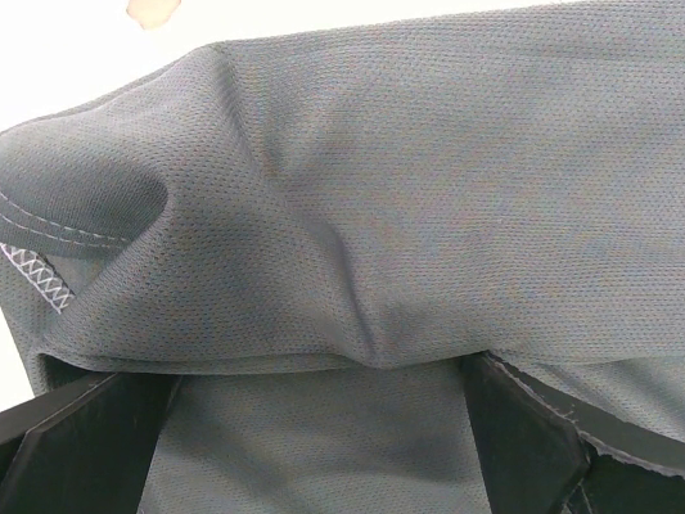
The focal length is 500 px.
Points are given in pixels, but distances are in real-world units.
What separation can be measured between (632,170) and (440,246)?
5.4cm

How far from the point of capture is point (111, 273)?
0.377ft

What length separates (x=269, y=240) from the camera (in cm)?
12.2

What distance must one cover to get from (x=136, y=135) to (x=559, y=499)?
0.367 feet

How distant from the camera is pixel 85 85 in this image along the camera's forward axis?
0.142 m

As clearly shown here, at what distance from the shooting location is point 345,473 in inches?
5.92

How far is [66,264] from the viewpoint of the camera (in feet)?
0.420

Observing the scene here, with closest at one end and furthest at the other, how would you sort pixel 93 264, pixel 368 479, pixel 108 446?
1. pixel 108 446
2. pixel 93 264
3. pixel 368 479

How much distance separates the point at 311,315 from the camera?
4.98 inches

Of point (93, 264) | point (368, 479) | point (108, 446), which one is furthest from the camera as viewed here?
point (368, 479)

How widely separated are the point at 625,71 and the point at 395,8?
2.46 inches

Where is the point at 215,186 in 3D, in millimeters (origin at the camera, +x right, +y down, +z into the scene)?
(-29, -16, 115)

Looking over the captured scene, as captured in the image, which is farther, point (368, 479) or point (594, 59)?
point (368, 479)

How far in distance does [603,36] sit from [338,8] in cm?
6.9

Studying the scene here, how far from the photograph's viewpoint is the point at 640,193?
129 millimetres

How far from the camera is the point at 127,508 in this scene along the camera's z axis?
0.381 ft

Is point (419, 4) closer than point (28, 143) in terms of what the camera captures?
No

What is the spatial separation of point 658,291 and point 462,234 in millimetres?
53

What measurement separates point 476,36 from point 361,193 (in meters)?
0.049

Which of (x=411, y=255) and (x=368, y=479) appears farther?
(x=368, y=479)

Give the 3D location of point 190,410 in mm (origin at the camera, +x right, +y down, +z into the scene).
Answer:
(-46, 47, 150)

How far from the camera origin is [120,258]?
0.380 ft

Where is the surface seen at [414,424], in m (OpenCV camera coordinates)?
(0.022, 0.051, 0.150)
